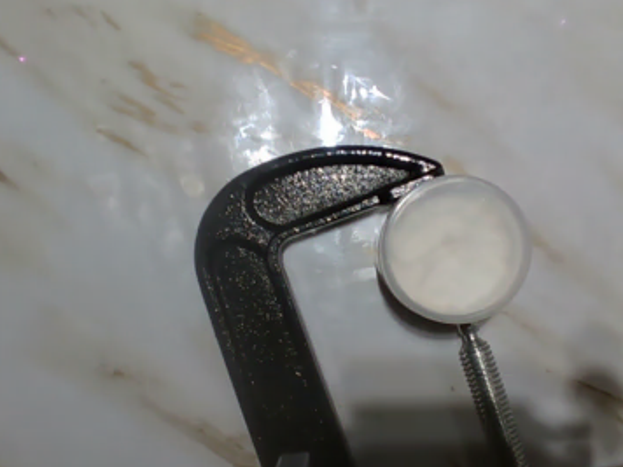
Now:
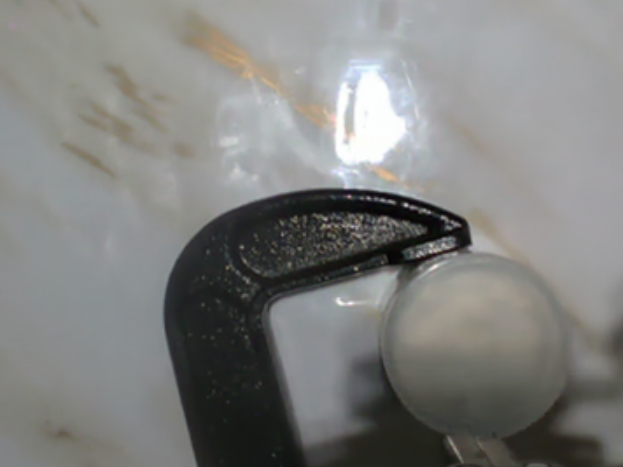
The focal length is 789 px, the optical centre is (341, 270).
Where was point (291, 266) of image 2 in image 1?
[298, 214]
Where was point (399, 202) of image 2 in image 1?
[384, 152]
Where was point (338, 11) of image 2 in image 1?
[319, 1]
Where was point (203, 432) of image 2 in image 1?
[236, 360]
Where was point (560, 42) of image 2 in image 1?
[505, 12]
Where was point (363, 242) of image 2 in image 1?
[356, 188]
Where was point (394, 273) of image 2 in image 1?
[385, 213]
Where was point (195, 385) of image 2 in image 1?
[226, 321]
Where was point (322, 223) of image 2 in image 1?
[321, 175]
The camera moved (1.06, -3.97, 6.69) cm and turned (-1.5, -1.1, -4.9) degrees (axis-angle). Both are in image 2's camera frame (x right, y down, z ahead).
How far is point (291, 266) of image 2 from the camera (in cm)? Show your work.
In image 1: (298, 214)
Lens distortion: small
Corrected for the turn = (298, 214) rotated by (1.5, 1.1, 4.9) degrees = (319, 190)
Shift in y = 190 - 266 = -76 px
Pixels from centre = 190 - 270 = -80 px
Depth = (focal length * move down - pixels from centre * move ahead) / shift = (789 * (-3.97) - (-80) * 6.69) / (-76) = (-3132.33 - (-535.2)) / (-76) = -2597.13 / (-76) = 34.2 cm
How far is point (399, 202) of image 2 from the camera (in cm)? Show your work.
In image 1: (384, 152)
Lens distortion: small
Corrected for the turn = (384, 152) rotated by (1.5, 1.1, 4.9) degrees = (410, 135)
Shift in y = 135 - 202 = -67 px
Pixels from centre = 135 - 270 = -135 px
Depth = (focal length * move down - pixels from centre * move ahead) / shift = (789 * (-3.97) - (-135) * 6.69) / (-67) = (-3132.33 - (-903.15)) / (-67) = -2229.18 / (-67) = 33.3 cm
